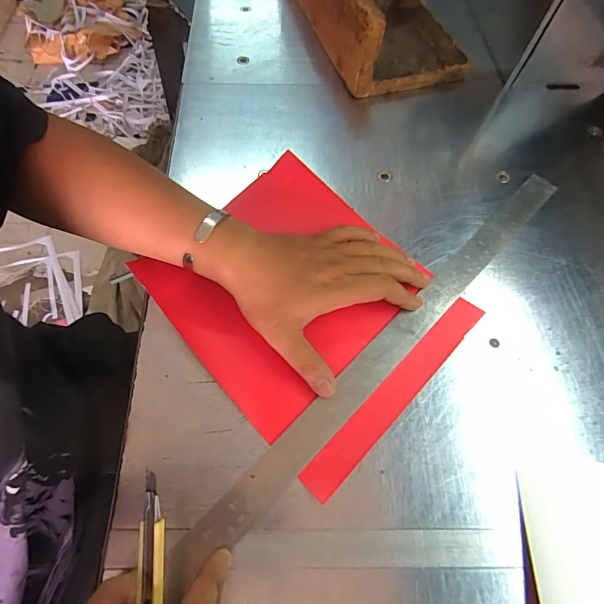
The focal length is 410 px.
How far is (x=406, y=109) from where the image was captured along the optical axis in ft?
1.69

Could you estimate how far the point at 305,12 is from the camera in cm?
57.0

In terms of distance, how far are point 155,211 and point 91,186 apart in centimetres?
5.3

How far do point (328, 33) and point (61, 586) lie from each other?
0.66 m

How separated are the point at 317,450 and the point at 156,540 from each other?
0.13 metres

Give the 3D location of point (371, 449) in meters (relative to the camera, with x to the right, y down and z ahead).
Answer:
(0.052, 0.112, 0.343)

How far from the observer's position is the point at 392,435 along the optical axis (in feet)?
1.15

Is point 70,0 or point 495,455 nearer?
point 495,455

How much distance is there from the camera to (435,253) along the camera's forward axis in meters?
0.42

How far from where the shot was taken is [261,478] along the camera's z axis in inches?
12.97

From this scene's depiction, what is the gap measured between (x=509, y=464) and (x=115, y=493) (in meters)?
0.30

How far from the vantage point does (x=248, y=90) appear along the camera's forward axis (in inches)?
19.88

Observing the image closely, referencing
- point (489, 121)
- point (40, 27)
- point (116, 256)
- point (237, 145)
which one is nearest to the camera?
point (237, 145)

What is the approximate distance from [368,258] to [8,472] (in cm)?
30.3

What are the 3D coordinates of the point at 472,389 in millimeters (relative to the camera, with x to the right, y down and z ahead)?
(141, 70, 371)

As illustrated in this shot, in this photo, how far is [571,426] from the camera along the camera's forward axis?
363 millimetres

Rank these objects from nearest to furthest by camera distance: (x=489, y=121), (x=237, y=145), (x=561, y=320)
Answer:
(x=561, y=320) < (x=237, y=145) < (x=489, y=121)

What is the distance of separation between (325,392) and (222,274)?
0.427 ft

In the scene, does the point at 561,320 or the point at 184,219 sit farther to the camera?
the point at 561,320

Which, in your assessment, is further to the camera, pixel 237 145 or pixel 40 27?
pixel 40 27

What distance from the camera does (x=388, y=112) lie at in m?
0.51

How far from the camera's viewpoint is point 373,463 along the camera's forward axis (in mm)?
340

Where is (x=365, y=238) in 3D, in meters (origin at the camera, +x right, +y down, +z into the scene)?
(0.059, -0.064, 0.398)
